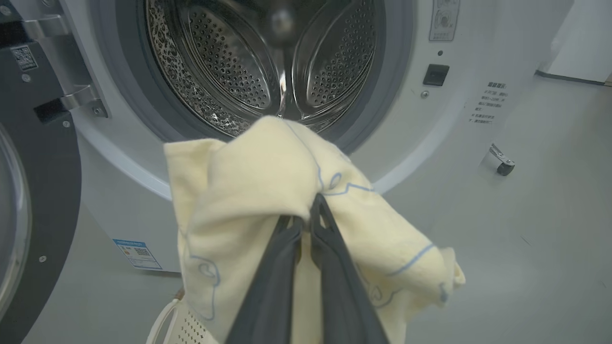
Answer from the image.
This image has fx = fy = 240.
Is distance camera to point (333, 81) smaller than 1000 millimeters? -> yep
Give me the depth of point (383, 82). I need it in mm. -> around 249 millimeters
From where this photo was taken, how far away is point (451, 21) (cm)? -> around 21 centimeters
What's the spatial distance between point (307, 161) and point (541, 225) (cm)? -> around 98 centimeters
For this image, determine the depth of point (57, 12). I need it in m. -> around 0.21 meters
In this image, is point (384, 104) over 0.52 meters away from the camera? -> nope
